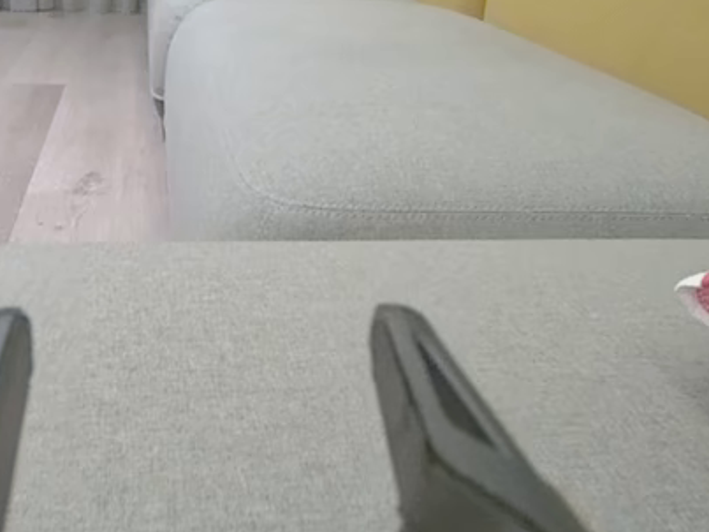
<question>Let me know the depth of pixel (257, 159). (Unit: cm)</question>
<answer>74.3 centimetres.</answer>
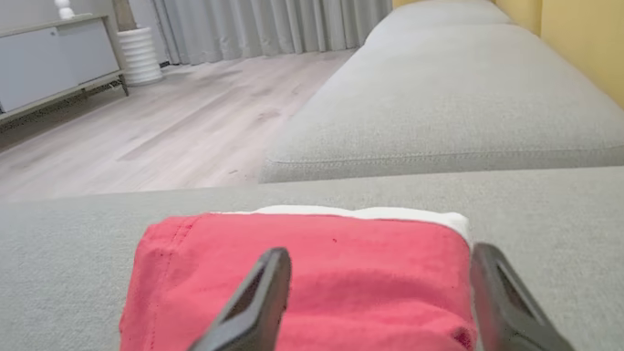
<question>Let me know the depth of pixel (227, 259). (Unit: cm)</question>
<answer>22.7 centimetres.</answer>
